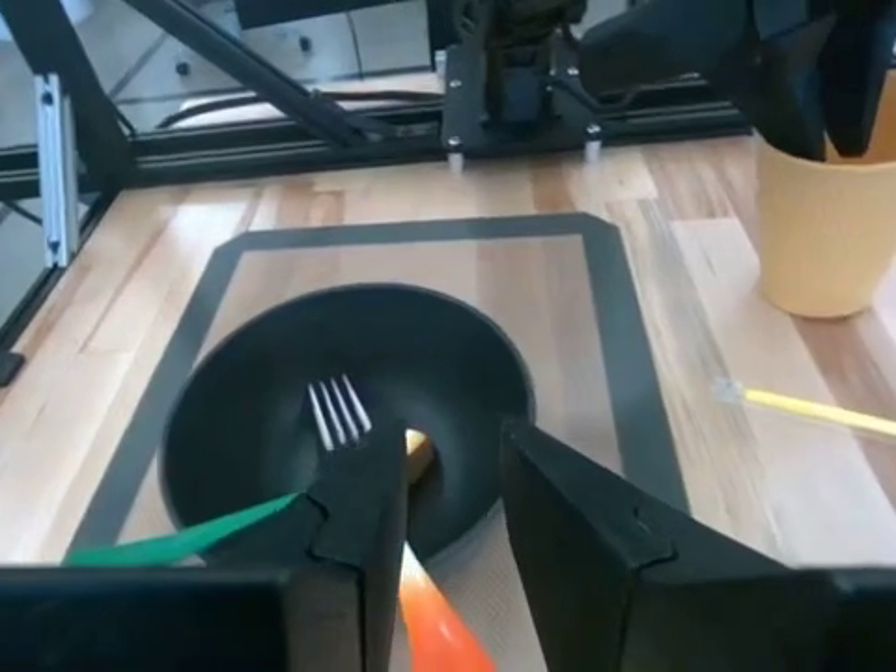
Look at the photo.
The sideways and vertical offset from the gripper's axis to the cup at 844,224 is 20 centimetres right and 1 centimetre up.
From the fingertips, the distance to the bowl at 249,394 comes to 20 centimetres.
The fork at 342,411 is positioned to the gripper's left.
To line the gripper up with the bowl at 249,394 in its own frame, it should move 8 centimetres left and 7 centimetres down.
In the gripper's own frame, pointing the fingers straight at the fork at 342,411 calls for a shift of 4 centimetres left and 8 centimetres down.
